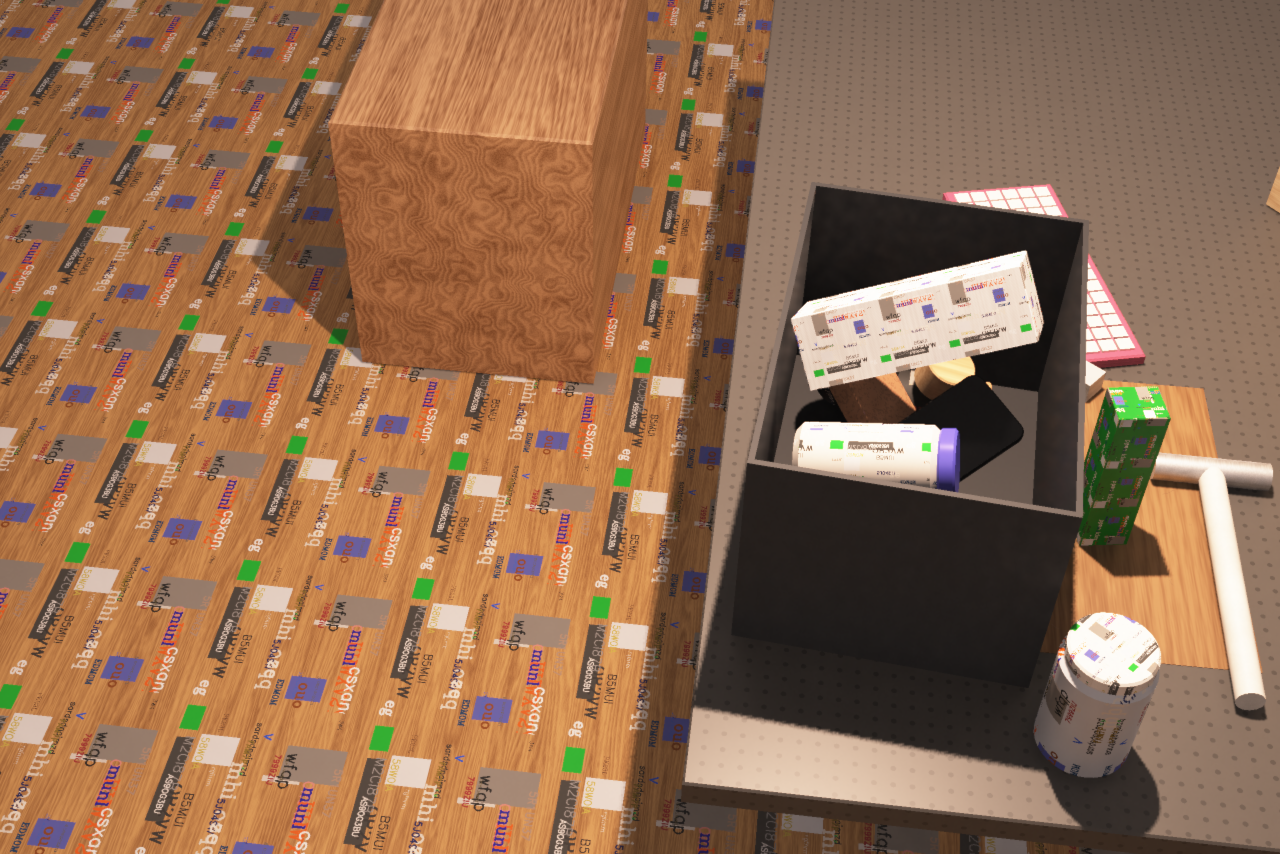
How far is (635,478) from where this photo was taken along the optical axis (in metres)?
2.581

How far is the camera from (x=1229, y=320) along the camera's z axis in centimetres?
172.7

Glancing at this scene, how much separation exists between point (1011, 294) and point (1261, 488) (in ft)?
1.345

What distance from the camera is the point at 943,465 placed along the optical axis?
1320 mm

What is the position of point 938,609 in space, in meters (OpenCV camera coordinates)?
(0.249, 0.152, 1.332)

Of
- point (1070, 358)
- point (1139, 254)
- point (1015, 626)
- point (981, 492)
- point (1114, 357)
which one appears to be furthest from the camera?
point (1139, 254)

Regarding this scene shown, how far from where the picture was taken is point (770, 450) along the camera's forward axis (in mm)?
1470

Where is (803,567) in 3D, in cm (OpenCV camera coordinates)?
(13.6, 11.7, 133.1)

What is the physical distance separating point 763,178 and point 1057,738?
2.734ft

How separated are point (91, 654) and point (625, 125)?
1.275 metres

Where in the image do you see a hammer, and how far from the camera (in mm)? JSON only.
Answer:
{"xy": [1226, 557], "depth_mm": 1454}

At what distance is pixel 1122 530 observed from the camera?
148.1cm

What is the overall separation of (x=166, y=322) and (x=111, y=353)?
0.114m

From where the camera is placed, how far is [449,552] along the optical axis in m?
2.464

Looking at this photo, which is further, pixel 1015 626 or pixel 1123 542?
pixel 1123 542

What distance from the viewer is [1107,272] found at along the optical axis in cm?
178.2

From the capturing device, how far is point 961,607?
1.324 m

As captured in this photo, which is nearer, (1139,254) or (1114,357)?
(1114,357)
